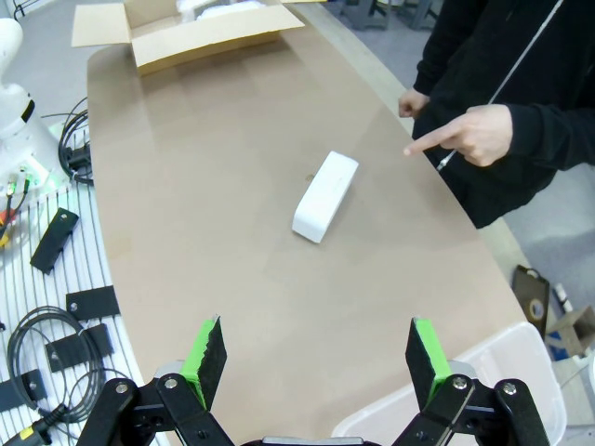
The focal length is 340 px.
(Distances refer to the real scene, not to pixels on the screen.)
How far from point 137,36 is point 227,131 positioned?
455 millimetres

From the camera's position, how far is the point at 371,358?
447 millimetres

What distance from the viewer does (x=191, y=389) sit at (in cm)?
9.2

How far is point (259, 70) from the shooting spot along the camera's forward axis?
2.243ft

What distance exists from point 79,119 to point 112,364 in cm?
61.7

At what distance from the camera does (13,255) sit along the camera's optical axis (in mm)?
584

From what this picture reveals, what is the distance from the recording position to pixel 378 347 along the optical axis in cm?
45.4

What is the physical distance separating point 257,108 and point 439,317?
1.639 ft

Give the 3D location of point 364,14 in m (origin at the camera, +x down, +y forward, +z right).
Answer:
(-1.669, 2.199, 0.523)

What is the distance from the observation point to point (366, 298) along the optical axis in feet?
1.591

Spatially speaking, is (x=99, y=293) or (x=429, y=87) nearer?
(x=99, y=293)

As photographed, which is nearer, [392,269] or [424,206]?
[392,269]

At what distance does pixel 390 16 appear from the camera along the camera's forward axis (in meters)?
2.466

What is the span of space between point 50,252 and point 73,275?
79 mm

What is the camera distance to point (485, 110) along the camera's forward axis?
0.385 meters

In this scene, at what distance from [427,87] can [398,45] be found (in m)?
1.904

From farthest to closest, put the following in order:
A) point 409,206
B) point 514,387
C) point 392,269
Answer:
point 409,206
point 392,269
point 514,387

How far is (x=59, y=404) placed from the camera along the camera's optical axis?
461mm

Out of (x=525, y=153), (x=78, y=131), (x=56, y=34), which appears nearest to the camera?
(x=525, y=153)

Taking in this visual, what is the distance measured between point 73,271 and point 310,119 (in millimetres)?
574

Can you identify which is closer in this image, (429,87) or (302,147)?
(302,147)

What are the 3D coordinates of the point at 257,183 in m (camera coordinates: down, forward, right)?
(-0.078, 0.553, -0.066)

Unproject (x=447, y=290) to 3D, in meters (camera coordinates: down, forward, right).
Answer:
(0.096, 0.503, 0.243)
